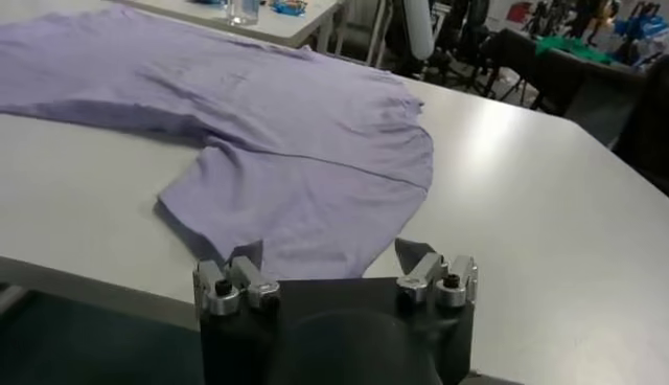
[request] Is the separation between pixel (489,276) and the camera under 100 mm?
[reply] no
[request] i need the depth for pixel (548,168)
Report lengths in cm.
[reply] around 43.2 cm
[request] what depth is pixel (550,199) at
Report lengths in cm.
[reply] around 36.7 cm
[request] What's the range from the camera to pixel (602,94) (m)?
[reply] around 1.977 m
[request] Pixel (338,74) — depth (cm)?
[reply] around 48.5 cm
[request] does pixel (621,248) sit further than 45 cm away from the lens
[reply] no
